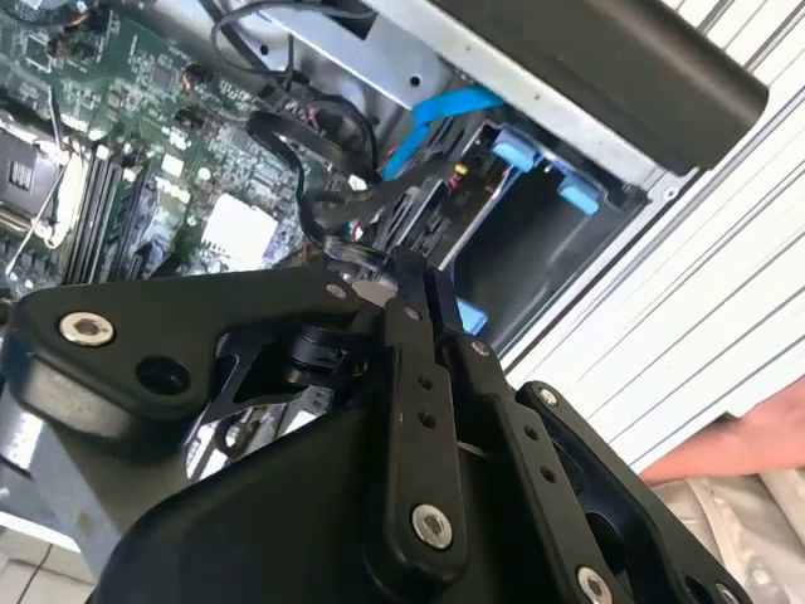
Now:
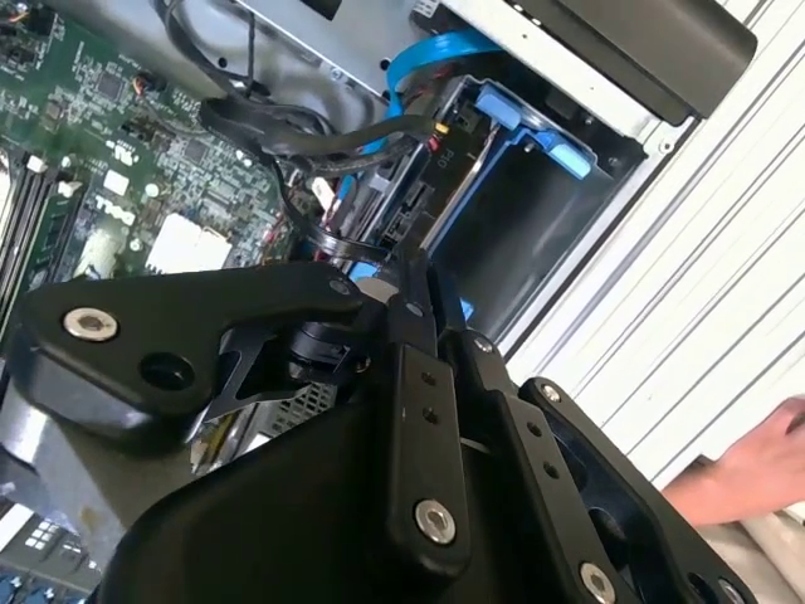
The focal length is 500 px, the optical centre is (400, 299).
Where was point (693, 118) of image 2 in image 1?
[698, 169]
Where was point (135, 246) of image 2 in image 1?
[191, 221]
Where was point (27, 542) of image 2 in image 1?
hidden
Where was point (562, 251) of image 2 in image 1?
[571, 272]
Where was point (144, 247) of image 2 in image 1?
[199, 222]
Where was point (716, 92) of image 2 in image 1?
[722, 148]
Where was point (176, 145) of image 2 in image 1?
[224, 131]
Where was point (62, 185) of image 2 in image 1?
[126, 171]
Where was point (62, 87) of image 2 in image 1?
[120, 78]
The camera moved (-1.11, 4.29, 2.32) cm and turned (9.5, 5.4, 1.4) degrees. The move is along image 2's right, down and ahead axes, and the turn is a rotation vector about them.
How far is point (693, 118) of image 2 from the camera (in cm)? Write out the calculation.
In image 1: (698, 169)
Lens distortion: small
Corrected for the turn = (698, 169) rotated by (-9.5, -5.4, -1.4) degrees = (628, 253)
Disparity in y = 253 − 118 = 135 px
Pixels from centre = 253 − 299 = -46 px
Depth = (focal length × move down − pixels from centre × move ahead) ÷ disparity = (500 × 4.29 − (-46) × 2.32) ÷ 135 = (2145 − (-106.72)) ÷ 135 = 2251.72 ÷ 135 = 16.7 cm
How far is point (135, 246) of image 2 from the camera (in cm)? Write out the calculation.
In image 1: (191, 221)
Lens distortion: small
Corrected for the turn = (191, 221) rotated by (-9.5, -5.4, -1.4) degrees = (135, 309)
Disparity in y = 309 − 246 = 63 px
Pixels from centre = 309 − 299 = 10 px
Depth = (focal length × move down − pixels from centre × move ahead) ÷ disparity = (500 × 4.29 − 10 × 2.32) ÷ 63 = (2145 − 23.2) ÷ 63 = 2121.8 ÷ 63 = 33.7 cm
